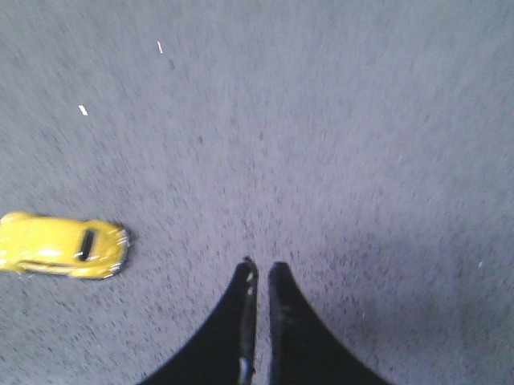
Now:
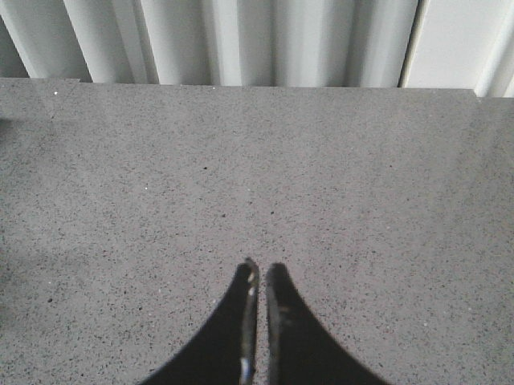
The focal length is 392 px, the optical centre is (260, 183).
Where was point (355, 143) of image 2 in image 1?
[366, 35]
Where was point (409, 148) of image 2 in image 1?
[433, 45]
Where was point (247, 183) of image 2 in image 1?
[228, 95]
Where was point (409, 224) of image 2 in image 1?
[424, 155]
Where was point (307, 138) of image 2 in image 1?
[304, 26]
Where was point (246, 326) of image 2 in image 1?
on the gripper
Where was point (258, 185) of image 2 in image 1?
[242, 99]
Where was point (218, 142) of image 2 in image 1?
[186, 30]
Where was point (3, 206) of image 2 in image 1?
out of view
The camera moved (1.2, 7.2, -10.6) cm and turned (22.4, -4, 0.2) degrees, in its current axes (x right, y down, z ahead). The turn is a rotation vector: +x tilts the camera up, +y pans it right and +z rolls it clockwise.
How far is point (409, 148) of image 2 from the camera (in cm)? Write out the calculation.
Same point in image 1: (433, 45)
Lens distortion: small
Without the rotation = (433, 45) rotated by (-22.4, 4, -0.2) degrees = (456, 201)
Shift in y = 201 - 148 = 53 px
Pixels from centre = 201 - 183 = 18 px
Depth = (focal length · move down - pixels from centre · move ahead) / shift = (392 · 7.2 - 18 · (-10.6)) / 53 = (2822.4 - (-190.8)) / 53 = 3013.2 / 53 = 56.9 cm
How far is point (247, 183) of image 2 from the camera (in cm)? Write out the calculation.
Same point in image 1: (228, 95)
Lens distortion: small
Without the rotation = (228, 95) rotated by (-22.4, 4, -0.2) degrees = (256, 250)
Shift in y = 250 - 183 = 67 px
Pixels from centre = 250 - 183 = 67 px
Depth = (focal length · move down - pixels from centre · move ahead) / shift = (392 · 7.2 - 67 · (-10.6)) / 67 = (2822.4 - (-710.2)) / 67 = 3532.6 / 67 = 52.7 cm
